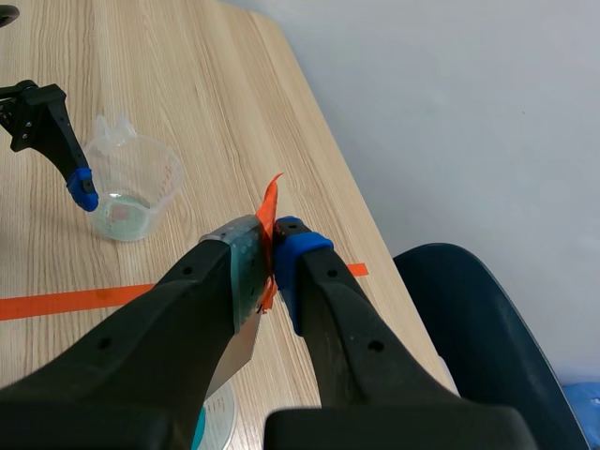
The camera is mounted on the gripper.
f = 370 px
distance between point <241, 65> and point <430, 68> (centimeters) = 44.6
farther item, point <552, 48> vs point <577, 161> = point <577, 161>
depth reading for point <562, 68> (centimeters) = 78.7
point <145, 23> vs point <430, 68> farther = point <430, 68>
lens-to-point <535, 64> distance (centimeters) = 79.4
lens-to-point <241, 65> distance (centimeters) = 69.6
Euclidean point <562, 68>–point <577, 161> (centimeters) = 25.9
